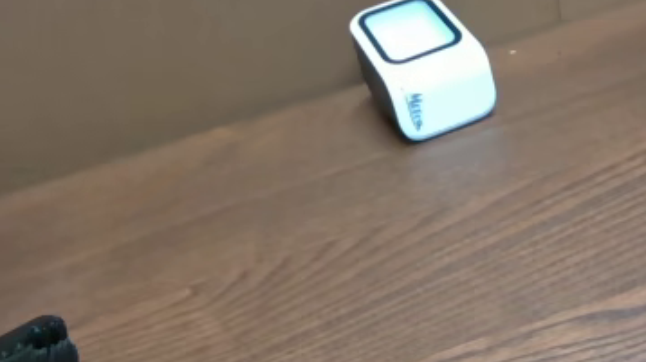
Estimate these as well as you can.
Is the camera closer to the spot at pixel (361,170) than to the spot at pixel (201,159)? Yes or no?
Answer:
yes
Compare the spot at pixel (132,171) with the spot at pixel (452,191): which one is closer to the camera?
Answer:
the spot at pixel (452,191)
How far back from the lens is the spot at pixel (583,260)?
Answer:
32.9 cm
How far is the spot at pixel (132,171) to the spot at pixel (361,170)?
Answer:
25.1 cm
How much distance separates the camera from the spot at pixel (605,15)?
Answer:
59.9 cm
